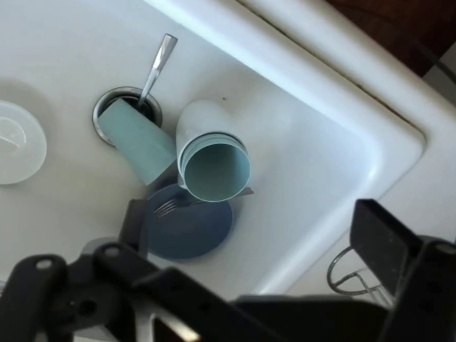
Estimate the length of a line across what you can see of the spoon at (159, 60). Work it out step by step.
True size ≈ 11.7 cm
Edges: (138, 103), (172, 35)
Size in the image = √((172 - 138)² + (103 - 35)²) = 76 px
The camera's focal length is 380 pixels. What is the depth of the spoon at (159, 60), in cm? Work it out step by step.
Distance = focal length · true size / size in the image = 380 · 11.7 / 76 = 58.5 cm
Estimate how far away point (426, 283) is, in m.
0.093
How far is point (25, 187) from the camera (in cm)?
64.4
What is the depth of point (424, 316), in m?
0.080
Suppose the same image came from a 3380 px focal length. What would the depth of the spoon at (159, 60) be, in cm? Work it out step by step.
Distance = focal length · true size / size in the image = 3380 · 11.7 / 76 = 520.3 cm
